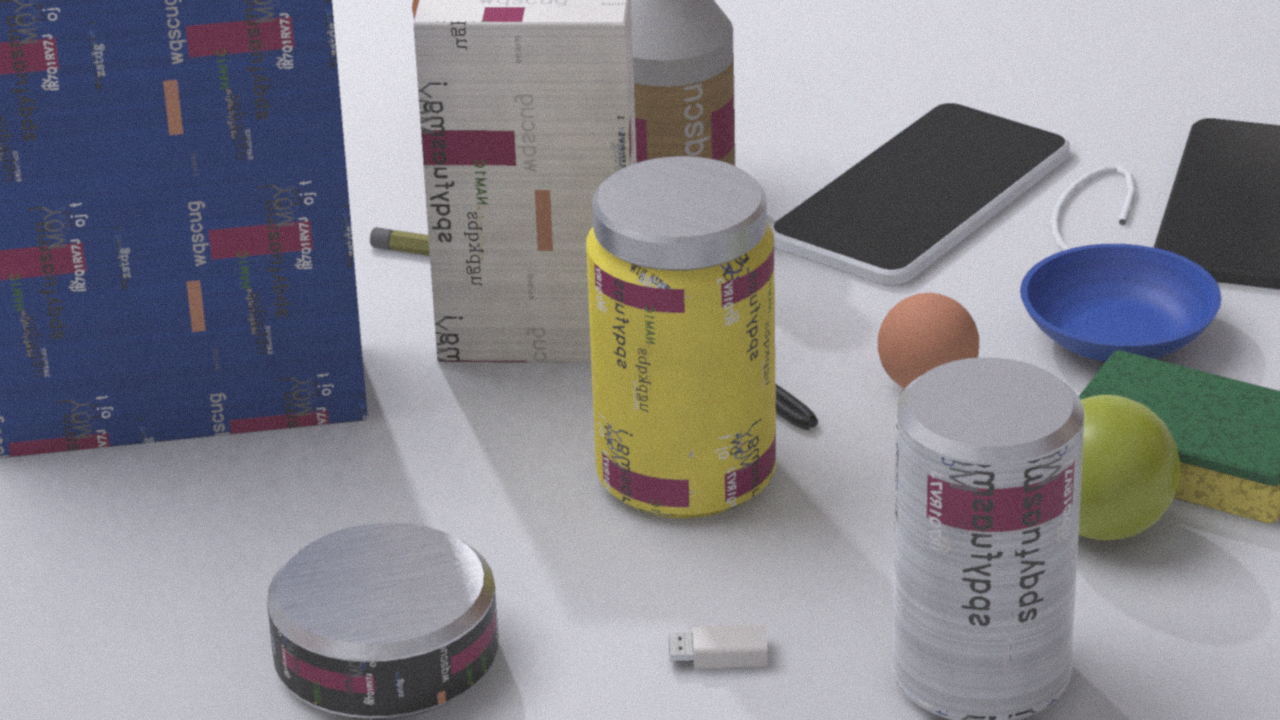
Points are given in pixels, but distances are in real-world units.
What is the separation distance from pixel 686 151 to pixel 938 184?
0.124 m

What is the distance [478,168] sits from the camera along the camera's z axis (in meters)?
1.391

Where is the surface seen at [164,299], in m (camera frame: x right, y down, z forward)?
(-0.193, -0.025, 1.361)

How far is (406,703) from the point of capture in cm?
122.7

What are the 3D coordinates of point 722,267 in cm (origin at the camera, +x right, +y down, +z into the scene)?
(3.2, -3.5, 128.0)

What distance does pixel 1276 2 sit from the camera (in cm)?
171.6

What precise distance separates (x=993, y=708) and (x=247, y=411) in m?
0.359

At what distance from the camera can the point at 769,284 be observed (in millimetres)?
1302

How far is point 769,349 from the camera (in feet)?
4.320

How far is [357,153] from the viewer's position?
160.6cm

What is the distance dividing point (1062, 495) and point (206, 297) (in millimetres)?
382

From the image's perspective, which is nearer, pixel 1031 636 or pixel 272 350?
pixel 1031 636

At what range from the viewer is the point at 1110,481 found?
1282 millimetres

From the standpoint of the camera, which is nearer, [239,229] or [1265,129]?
[239,229]

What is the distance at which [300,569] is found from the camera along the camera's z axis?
125.6 cm

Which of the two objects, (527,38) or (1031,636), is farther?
(527,38)

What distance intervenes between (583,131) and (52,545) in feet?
0.896

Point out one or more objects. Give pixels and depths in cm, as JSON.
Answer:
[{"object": "box", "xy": [519, 166], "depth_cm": 139.0}, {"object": "sponge", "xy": [1207, 431], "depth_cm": 133.7}]
